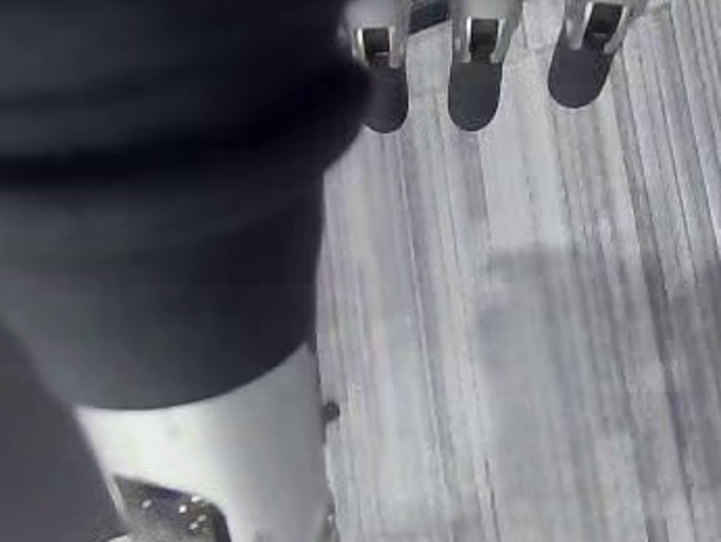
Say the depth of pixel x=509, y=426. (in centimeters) 61.9 cm
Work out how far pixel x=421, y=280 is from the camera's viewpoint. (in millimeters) 682 mm
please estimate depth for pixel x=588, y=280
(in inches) 23.7 in
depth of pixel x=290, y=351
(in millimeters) 61 mm
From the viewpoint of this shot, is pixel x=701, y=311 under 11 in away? nope
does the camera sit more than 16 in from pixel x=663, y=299 yep
